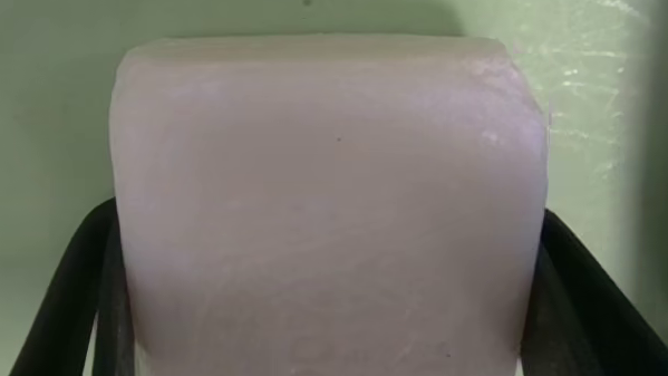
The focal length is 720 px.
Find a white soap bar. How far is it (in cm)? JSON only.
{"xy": [320, 287], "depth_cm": 10.4}
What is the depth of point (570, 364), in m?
0.095
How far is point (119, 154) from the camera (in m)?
0.101
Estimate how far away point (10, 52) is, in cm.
11.6
